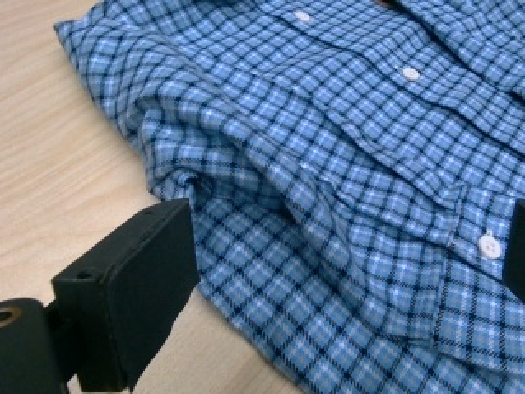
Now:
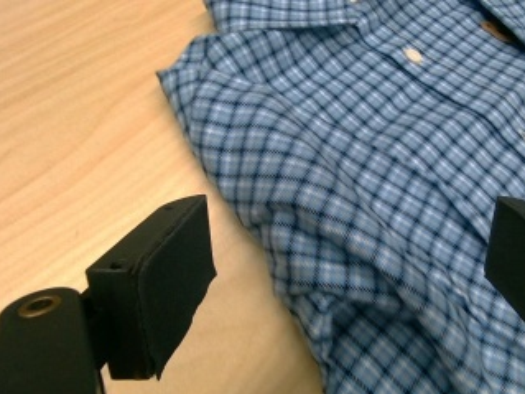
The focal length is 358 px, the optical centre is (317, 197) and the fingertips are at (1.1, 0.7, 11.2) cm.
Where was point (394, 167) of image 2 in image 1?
[272, 90]
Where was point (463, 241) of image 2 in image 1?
[337, 147]
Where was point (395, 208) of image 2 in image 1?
[272, 121]
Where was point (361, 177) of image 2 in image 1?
[241, 98]
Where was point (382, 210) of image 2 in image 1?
[259, 122]
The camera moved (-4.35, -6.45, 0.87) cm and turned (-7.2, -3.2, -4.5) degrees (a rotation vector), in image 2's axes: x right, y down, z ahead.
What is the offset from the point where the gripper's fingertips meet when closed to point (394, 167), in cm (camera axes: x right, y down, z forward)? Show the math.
In image 1: (272, 90)
Lens distortion: small
Corrected for the turn = (272, 90) rotated by (7.2, 3.2, 4.5) degrees = (301, 37)
Parallax in y = 37 - 167 = -130 px
Pixels from centre = 37 - 197 = -160 px
Depth = (focal length * move down - pixels from centre * move ahead) / parallax = (358 * (-6.45) - (-160) * 0.87) / (-130) = (-2309.1 - (-139.2)) / (-130) = -2169.9 / (-130) = 16.7 cm
Right of the camera = (x - centre x) * depth / focal length = (394 - 317) * 16.7 / 358 = 3.6 cm
Down from the camera = (y - centre y) * depth / focal length = (167 - 197) * 16.7 / 358 = -1.4 cm
From the fingertips = (right, down, depth) - fingertips = (3.6, -1.4, 16.7) - (1.1, 0.7, 11.2) = (2.5, -2.1, 5.5) cm
Between the fingers? no
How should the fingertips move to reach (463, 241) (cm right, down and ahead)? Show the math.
In image 1: (337, 147)
Lens distortion: small
Corrected for the turn = (337, 147) rotated by (7.2, 3.2, 4.5) degrees = (364, 102)
Parallax in y = 102 - 241 = -139 px
Pixels from centre = 102 - 197 = -95 px
Depth = (focal length * move down - pixels from centre * move ahead) / parallax = (358 * (-6.45) - (-95) * 0.87) / (-139) = (-2309.1 - (-82.65)) / (-139) = -2226.45 / (-139) = 16.0 cm
Right of the camera = (x - centre x) * depth / focal length = (463 - 317) * 16.0 / 358 = 6.5 cm
Down from the camera = (y - centre y) * depth / focal length = (241 - 197) * 16.0 / 358 = 2.0 cm
From the fingertips = (right, down, depth) - fingertips = (6.5, 2.0, 16.0) - (1.1, 0.7, 11.2) = (5.4, 1.3, 4.8) cm
Between the fingers? no
